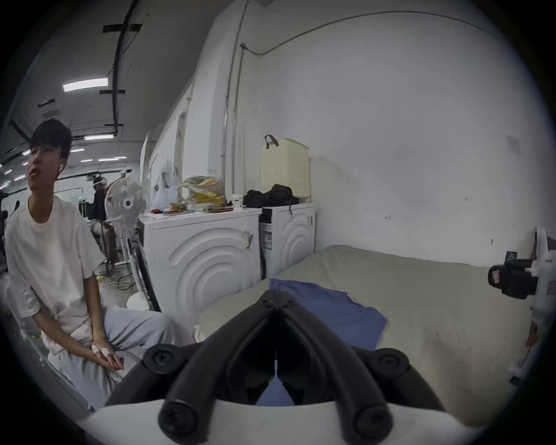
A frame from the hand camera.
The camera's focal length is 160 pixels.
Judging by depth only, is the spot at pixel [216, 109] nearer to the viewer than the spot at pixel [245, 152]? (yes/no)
Yes.
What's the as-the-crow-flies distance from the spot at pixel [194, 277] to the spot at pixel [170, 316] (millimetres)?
Straight line: 202 mm.
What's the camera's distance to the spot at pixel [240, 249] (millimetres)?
I'd say 768 mm.
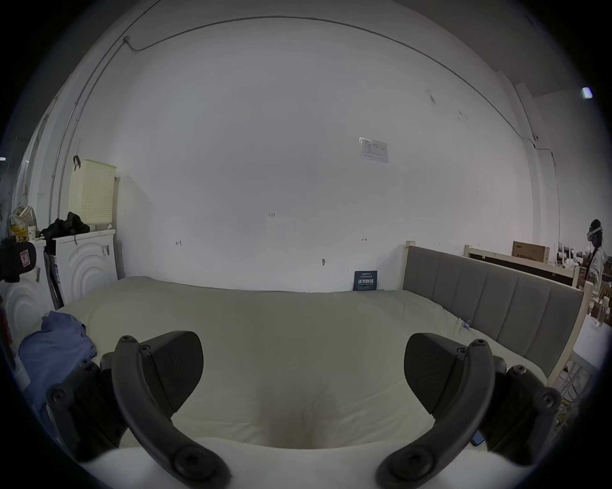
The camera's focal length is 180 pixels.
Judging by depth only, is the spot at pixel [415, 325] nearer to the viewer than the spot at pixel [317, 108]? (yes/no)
Yes.
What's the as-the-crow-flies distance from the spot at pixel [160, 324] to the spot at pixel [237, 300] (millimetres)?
Straight line: 433 mm.
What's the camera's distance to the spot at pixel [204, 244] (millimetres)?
I'd say 1052 mm.
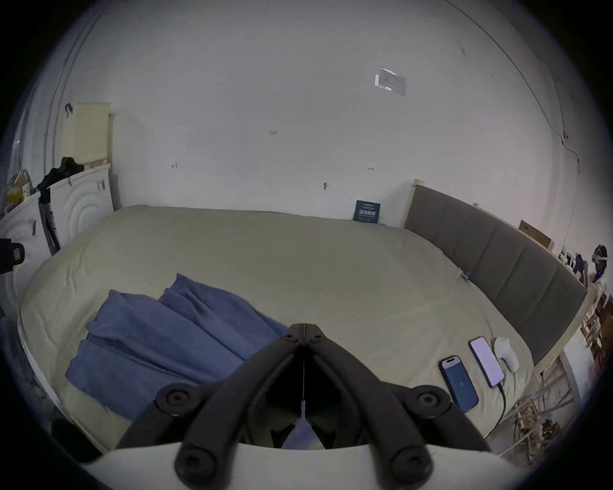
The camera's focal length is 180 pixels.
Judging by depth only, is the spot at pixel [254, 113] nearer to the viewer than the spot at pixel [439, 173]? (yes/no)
Yes.
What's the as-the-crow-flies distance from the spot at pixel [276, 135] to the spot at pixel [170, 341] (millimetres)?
Straight line: 1033 mm.
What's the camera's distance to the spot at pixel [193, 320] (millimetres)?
I'd say 308 mm.
